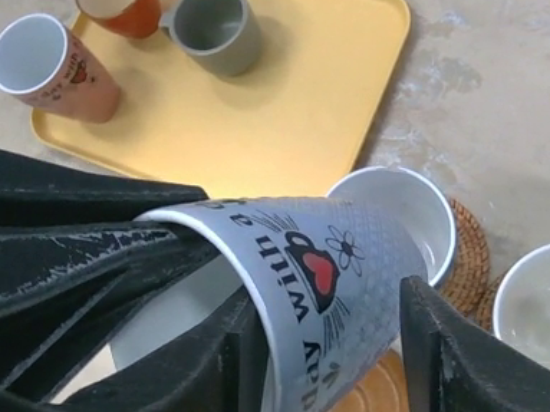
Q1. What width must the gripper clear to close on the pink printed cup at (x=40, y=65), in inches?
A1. Maybe 2.5 in.

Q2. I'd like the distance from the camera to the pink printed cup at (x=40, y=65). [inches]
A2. Roughly 17.9 in.

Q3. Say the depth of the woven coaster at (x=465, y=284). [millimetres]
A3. 404 mm or so.

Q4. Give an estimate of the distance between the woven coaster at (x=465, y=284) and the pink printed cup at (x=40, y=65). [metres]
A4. Somewhere around 0.379 m.

